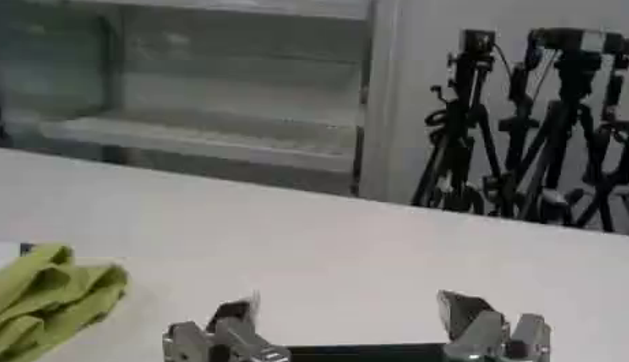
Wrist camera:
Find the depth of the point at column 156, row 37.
Around 1.55 metres.
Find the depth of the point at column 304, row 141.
Around 1.30 metres.
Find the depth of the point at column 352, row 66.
Around 1.41 metres.
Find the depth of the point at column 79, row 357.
Around 0.32 metres.
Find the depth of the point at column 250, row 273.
Around 0.44 metres.
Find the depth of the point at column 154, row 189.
Around 0.66 metres.
